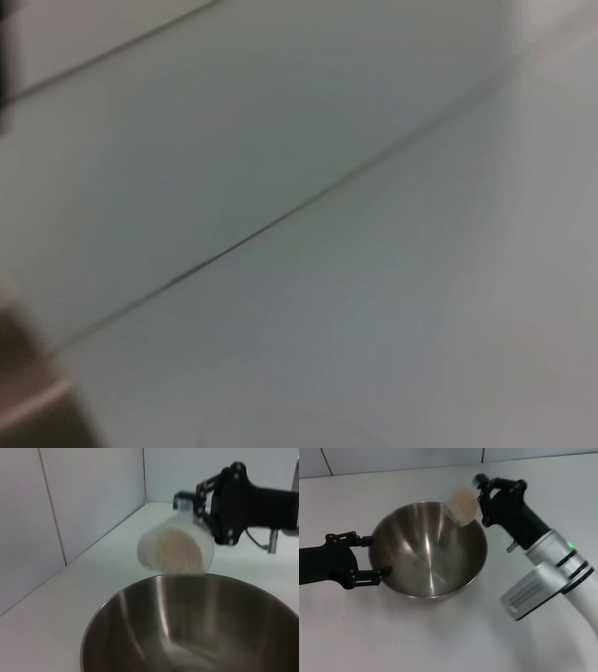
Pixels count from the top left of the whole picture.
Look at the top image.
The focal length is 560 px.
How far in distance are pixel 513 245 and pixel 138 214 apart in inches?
15.00

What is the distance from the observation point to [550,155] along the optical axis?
1.929 ft

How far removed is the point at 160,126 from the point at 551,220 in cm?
44.0

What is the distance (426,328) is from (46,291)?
366 millimetres

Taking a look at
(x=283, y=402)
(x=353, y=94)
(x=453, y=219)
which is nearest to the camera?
(x=283, y=402)

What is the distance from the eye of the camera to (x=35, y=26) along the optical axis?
699 mm

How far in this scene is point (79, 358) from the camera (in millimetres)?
517

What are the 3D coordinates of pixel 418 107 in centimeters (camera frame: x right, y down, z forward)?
(12.6, -13.1, 63.3)

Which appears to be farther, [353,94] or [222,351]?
[353,94]

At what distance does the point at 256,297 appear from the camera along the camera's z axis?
1.744 ft

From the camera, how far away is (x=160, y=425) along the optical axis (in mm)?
474

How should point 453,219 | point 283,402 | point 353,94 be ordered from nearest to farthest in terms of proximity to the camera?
1. point 283,402
2. point 453,219
3. point 353,94

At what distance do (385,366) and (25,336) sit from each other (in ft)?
1.094

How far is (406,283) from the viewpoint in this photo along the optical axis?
52.2 centimetres

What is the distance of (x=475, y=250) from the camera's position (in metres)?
0.535

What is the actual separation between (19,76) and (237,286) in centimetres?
43.1

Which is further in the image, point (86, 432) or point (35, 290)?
point (35, 290)

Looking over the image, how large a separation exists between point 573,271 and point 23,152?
0.609 meters

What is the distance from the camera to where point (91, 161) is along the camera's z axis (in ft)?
2.149

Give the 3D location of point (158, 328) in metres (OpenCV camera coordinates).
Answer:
(-0.136, 0.096, 0.525)

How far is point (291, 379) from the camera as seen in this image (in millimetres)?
484

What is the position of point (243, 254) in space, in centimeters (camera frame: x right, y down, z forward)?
(-6.1, 2.9, 56.0)
